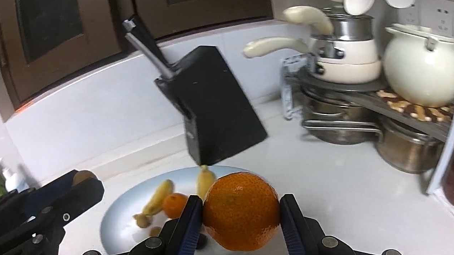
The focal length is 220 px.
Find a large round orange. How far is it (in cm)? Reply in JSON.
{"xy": [242, 211], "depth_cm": 10.7}
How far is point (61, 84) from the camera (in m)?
0.374
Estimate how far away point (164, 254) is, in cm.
7.4
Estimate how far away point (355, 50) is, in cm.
35.3
